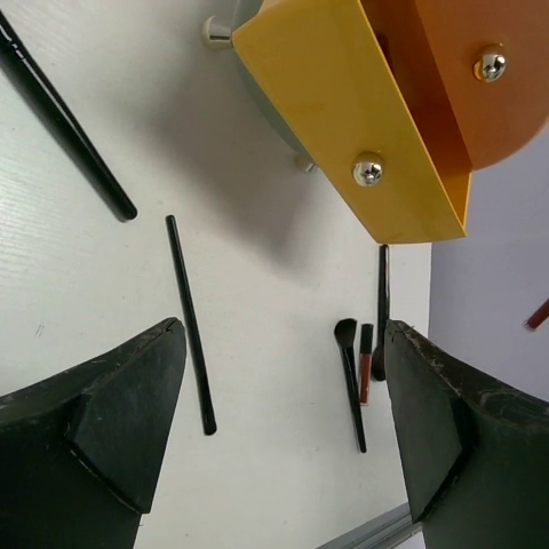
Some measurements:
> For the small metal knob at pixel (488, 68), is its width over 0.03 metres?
No.
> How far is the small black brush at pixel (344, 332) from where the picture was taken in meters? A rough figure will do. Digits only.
0.54
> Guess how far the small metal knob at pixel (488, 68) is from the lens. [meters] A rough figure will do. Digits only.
0.29
